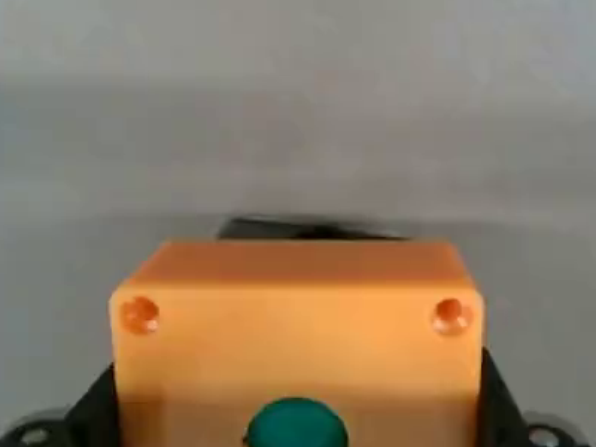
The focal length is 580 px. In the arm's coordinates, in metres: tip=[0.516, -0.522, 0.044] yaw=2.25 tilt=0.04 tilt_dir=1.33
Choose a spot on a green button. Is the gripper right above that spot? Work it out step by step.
Green button: pixel (294, 437)
Going straight down, the gripper lands at: (310, 361)
Offset right in the image: about -0.002 m
Offset up in the image: about 0.001 m
Image right, in the arm's axes = (cos(yaw), sin(yaw)) = (cos(2.25), sin(2.25)) = (-0.628, 0.778)
Image up, in the arm's axes = (-sin(yaw), cos(yaw)) = (-0.778, -0.628)
Move = offset right * image right + offset up * image up = -0.002 * (-0.628, 0.778) + 0.001 * (-0.778, -0.628) = (0.000, -0.002) m
New position = tip + move = (0.516, -0.522) + (0.000, -0.002) = (0.516, -0.524) m
Distance to move = sqrt(0.000^2 + (-0.002)^2) = 0.002 m
Lined up (within 0.02 m)? 0.002 < 0.02, so yes
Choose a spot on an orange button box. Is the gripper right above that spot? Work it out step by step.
Orange button box: pixel (297, 331)
Going straight down, the gripper lands at: (310, 361)
Offset right in the image: about -0.001 m
Offset up in the image: about 0.025 m
Image right, in the arm's axes = (cos(yaw), sin(yaw)) = (cos(2.25), sin(2.25)) = (-0.628, 0.778)
Image up, in the arm's axes = (-sin(yaw), cos(yaw)) = (-0.778, -0.628)
Move = offset right * image right + offset up * image up = -0.001 * (-0.628, 0.778) + 0.025 * (-0.778, -0.628) = (-0.019, -0.016) m
New position = tip + move = (0.516, -0.522) + (-0.019, -0.016) = (0.497, -0.538) m
Distance to move = sqrt((-0.019)^2 + (-0.016)^2) = 0.025 m
Lined up (within 0.02 m)? 0.025 >= 0.02, so no
